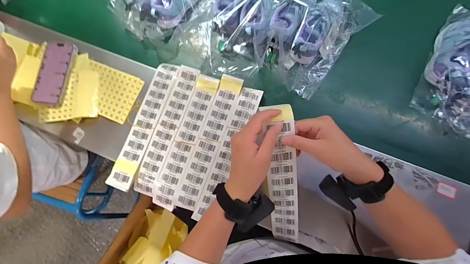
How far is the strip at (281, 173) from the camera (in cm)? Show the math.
Edges: (275, 104), (289, 241)
Actual size parallel to the image plane ≈ 24.7 cm
Size in pixels = √((289 - 275)² + (241 - 104)²) = 138 px
Focal length ≈ 220 px
Distance from the camera = focal length · actual size / size in pixels = 220 · 24.7 / 138 = 39.4 cm
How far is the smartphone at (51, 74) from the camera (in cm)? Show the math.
Edges: (64, 43), (46, 105)
Actual size parallel to the image plane ≈ 16.0 cm
Size in pixels = √((64 - 46)² + (105 - 43)²) = 65 px
Distance from the camera = focal length · actual size / size in pixels = 220 · 16.0 / 65 = 54.2 cm
